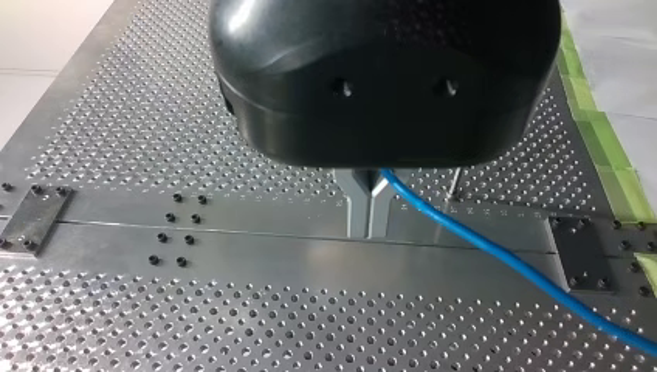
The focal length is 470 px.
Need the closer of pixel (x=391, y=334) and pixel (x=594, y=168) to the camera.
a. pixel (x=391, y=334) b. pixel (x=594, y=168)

a

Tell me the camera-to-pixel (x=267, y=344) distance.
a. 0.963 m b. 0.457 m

b

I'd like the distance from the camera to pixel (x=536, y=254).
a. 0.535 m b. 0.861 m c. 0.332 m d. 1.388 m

a

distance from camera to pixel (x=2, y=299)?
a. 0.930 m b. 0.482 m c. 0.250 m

b

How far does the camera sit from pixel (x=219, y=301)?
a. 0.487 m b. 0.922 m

a

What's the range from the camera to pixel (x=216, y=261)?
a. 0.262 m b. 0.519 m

b

